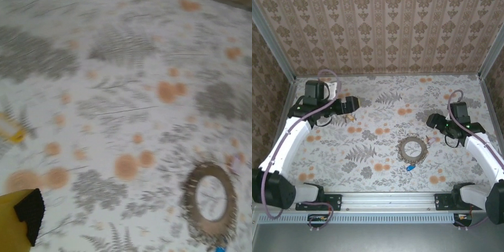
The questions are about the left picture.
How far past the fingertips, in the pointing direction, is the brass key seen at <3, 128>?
approx. 17.2 centimeters

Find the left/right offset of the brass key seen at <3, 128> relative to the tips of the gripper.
left by 18.1 centimeters

